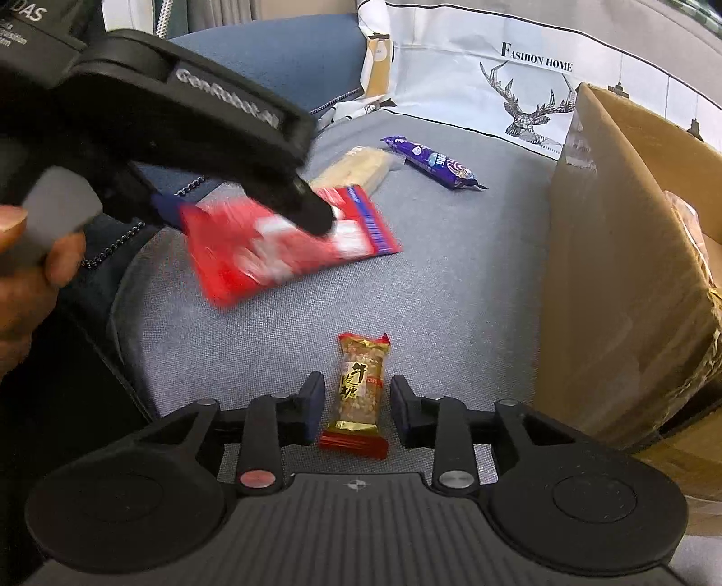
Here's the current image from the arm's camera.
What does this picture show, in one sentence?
A black gripper is positioned around a small wrapped snack on a grey fabric seat, with other packets and a cardboard box nearby.
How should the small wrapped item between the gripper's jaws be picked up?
Gently, by its sides
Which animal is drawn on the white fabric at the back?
An antlered deer
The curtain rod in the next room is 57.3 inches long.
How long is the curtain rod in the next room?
57.3 inches
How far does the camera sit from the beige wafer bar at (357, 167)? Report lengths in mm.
Approximately 284 mm.
